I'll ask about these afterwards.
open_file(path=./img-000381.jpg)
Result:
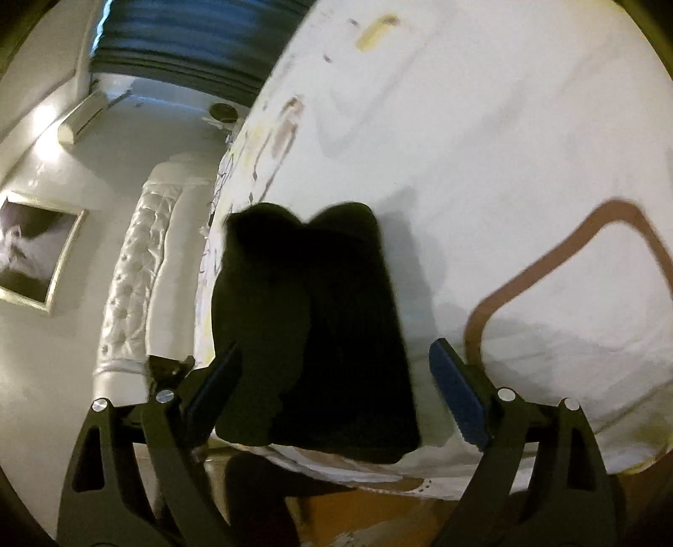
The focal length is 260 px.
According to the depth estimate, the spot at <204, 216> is fifty-six inches from the camera.
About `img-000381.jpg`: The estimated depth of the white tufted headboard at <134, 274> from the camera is forty-four inches.
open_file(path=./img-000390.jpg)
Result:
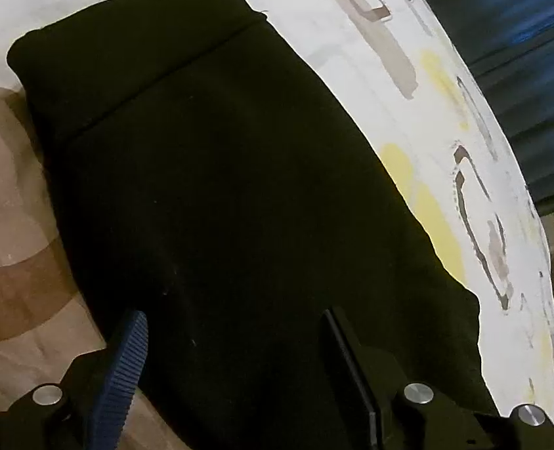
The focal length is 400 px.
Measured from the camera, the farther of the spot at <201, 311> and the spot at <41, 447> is the spot at <201, 311>.
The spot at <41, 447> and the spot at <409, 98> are twenty-one inches apart.
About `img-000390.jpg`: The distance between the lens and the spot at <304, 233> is seven inches.
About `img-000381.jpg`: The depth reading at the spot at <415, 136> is six inches.
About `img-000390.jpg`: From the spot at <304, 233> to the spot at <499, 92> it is one hundred twenty-three inches.
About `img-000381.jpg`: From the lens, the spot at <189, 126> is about eighty-four inches away.
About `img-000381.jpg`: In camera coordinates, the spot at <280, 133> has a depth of twenty inches.
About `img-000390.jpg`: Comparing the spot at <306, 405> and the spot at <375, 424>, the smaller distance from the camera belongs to the spot at <375, 424>.
